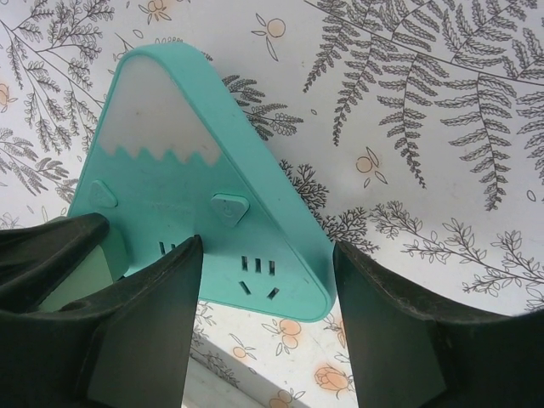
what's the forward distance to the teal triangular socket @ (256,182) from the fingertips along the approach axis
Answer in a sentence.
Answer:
It's 1.0 cm.
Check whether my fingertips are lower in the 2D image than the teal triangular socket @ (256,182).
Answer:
Yes.
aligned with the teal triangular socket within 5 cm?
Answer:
yes
